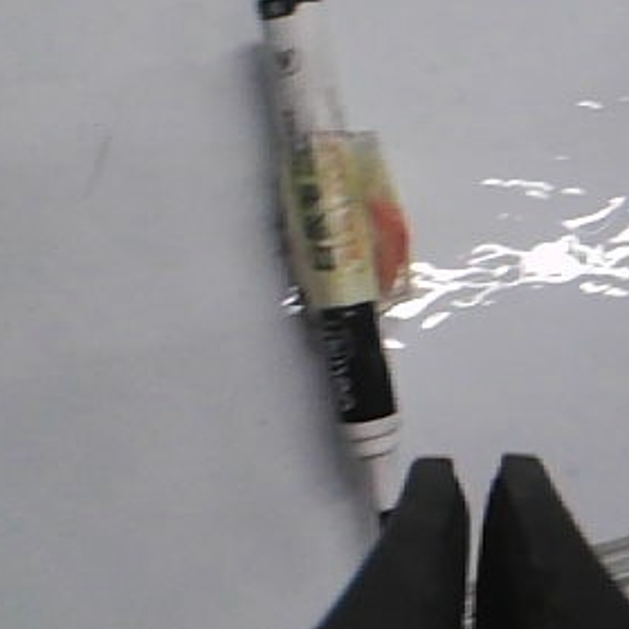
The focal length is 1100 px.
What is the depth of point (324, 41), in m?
0.251
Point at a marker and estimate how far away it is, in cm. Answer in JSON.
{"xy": [324, 210], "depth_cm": 24.9}
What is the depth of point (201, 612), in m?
0.269
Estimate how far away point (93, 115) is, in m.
0.266
